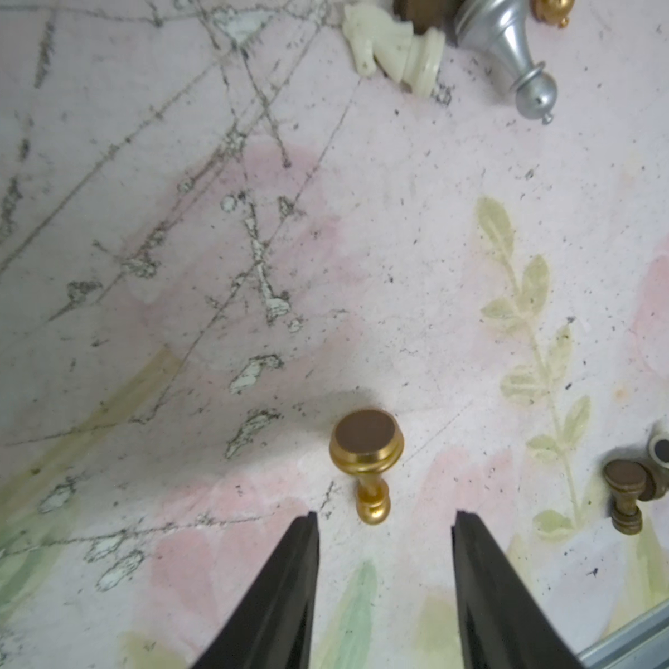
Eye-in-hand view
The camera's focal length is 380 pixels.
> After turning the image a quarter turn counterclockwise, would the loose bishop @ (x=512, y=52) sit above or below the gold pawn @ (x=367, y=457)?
Above.
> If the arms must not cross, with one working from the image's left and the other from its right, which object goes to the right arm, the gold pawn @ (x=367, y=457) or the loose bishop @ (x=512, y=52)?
The loose bishop.
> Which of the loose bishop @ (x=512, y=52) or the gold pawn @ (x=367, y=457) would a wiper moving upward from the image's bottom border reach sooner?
The gold pawn.
